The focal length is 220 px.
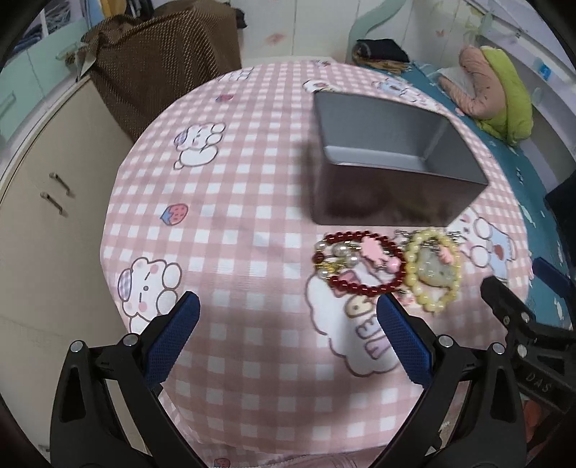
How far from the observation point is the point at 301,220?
17.7cm

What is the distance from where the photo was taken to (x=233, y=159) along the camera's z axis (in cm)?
20.8

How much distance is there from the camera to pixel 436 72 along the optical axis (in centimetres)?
95.4

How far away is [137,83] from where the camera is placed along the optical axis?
1.724 ft

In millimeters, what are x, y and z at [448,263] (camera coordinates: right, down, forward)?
(142, 28, 158)

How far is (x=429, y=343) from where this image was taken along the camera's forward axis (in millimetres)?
63

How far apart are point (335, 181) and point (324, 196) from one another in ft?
0.054

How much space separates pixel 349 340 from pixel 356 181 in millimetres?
105

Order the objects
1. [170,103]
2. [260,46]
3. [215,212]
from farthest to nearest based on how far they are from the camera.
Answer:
[260,46], [170,103], [215,212]

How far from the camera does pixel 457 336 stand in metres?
0.129

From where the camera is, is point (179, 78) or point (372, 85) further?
point (179, 78)

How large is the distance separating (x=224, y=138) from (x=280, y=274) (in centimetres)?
16.6

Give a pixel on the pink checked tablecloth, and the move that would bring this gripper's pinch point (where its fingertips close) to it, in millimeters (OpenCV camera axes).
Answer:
(233, 202), offset (-46, -60, 54)

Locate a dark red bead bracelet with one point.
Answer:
(360, 265)

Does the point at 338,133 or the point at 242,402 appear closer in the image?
the point at 242,402

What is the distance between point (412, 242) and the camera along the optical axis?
0.163 m

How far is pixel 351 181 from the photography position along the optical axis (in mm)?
128

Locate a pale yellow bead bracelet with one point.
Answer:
(433,275)

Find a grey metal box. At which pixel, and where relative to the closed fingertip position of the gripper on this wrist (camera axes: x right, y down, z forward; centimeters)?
(392, 173), offset (6.2, -7.0, -1.1)

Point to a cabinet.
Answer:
[46,216]

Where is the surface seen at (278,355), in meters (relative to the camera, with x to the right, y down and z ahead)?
(-0.007, 0.081, 0.130)

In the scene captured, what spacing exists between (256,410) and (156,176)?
0.755 feet
